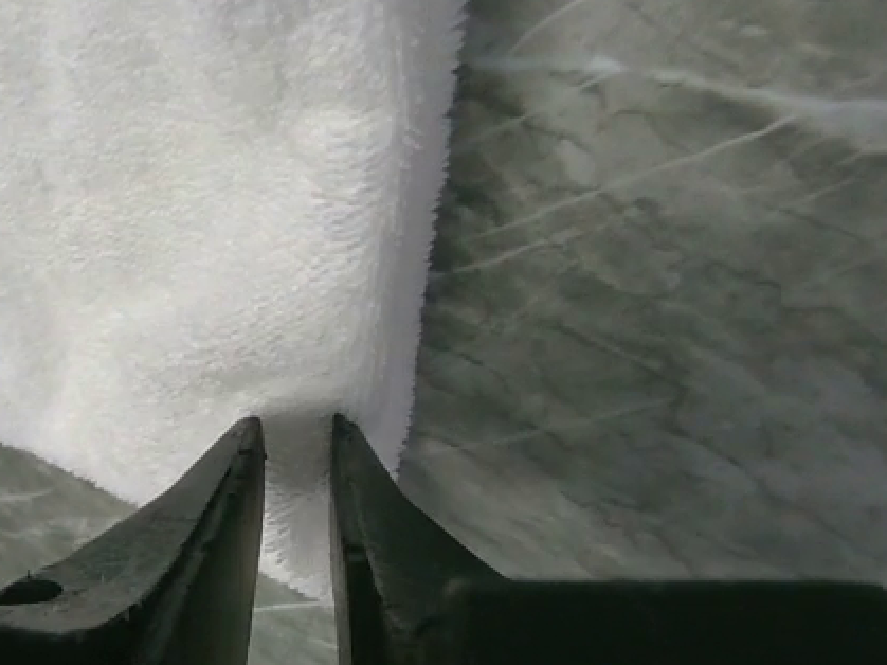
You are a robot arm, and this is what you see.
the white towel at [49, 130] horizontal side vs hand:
left
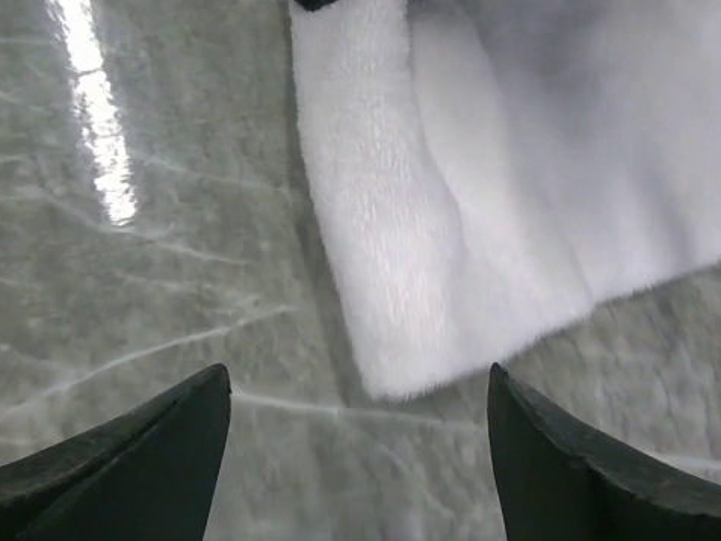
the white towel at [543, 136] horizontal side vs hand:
right
